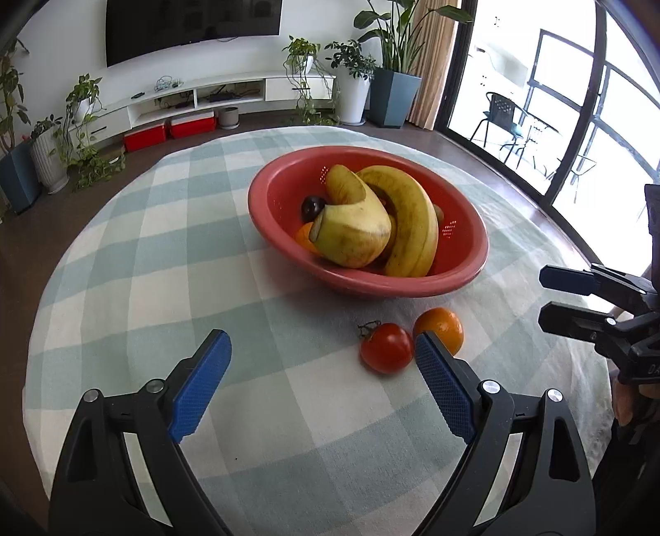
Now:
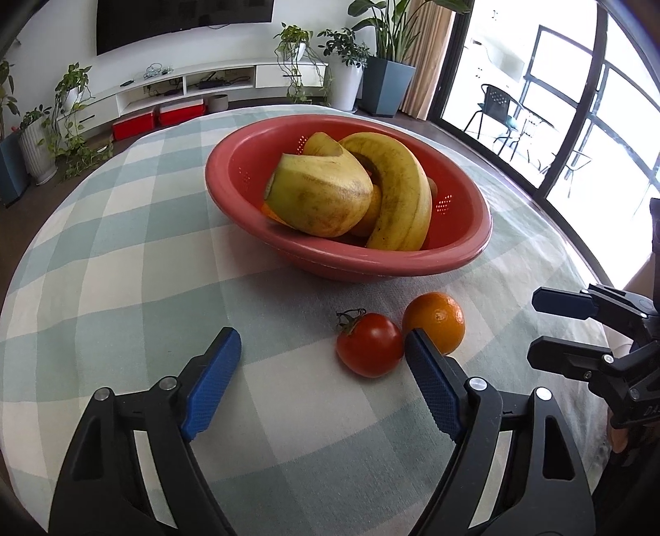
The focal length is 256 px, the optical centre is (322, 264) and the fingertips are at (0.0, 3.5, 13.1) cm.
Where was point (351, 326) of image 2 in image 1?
[371, 334]
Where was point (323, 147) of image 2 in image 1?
[347, 184]
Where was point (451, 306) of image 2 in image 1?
[452, 319]
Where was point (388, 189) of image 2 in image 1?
[402, 221]
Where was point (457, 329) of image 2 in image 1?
[457, 337]
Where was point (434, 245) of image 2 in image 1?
[440, 269]
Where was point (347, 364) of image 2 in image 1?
[368, 363]
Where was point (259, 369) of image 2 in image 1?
[299, 371]
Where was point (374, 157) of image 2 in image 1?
[390, 191]
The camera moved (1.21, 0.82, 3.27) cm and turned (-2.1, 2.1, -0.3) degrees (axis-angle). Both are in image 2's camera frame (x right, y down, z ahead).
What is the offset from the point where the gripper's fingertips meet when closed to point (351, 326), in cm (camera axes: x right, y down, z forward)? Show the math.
Same point in image 1: (371, 334)
Lens distortion: too large to triangulate
Depth by eye ≈ 11.9 cm
Right of the camera = (x - centre x) * depth / focal length = (351 - 322) * 11.9 / 256 = 1.3 cm
Down from the camera = (y - centre y) * depth / focal length = (326 - 264) * 11.9 / 256 = 2.9 cm
Offset = (right, down, depth) - fingertips = (1.3, 2.9, 11.9) - (0.0, 3.5, 13.1) = (1.3, -0.6, -1.2) cm
Between the fingers? yes
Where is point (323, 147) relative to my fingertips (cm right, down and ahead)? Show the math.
Same point in image 1: (347, 184)
Lens distortion: too large to triangulate
Depth by eye ≈ 16.2 cm
Right of the camera ≈ 0.1 cm
Down from the camera ≈ -8.0 cm
Offset = (right, down, depth) - fingertips = (0.1, -8.0, 16.2) - (0.0, 3.5, 13.1) = (0.1, -11.5, 3.1) cm
Between the fingers? no
